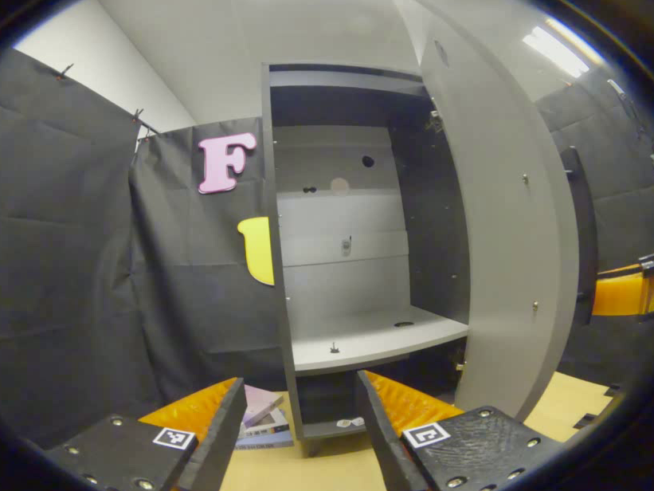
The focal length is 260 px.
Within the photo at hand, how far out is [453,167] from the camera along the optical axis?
0.462 meters

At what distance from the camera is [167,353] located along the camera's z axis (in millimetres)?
824

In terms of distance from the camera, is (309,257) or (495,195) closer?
(495,195)

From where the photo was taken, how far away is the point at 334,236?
0.685 meters

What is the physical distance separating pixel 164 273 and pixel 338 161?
817 millimetres

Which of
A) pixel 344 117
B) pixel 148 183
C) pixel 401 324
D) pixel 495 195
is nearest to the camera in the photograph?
pixel 495 195

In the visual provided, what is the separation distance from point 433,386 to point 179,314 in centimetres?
93.6

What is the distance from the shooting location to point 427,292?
633 millimetres

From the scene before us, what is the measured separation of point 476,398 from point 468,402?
0.030 metres

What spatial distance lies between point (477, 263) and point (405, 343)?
218 mm

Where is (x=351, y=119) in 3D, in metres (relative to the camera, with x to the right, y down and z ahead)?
(0.082, -0.409, 0.650)

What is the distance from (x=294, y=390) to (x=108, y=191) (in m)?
1.063

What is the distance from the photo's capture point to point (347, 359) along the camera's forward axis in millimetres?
404

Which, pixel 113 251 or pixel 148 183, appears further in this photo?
pixel 148 183

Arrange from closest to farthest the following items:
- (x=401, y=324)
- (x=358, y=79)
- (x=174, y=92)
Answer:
(x=358, y=79), (x=401, y=324), (x=174, y=92)

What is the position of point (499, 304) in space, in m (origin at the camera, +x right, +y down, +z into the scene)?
(0.306, 0.116, 0.363)

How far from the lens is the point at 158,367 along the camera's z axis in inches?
31.50

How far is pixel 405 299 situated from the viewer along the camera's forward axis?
0.724 meters

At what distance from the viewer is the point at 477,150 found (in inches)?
14.94

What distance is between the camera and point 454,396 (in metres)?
0.442

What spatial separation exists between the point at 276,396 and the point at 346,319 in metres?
0.335

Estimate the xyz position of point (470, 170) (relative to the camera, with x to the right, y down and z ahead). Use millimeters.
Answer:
(277, -158, 411)

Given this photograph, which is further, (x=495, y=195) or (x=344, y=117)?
(x=344, y=117)
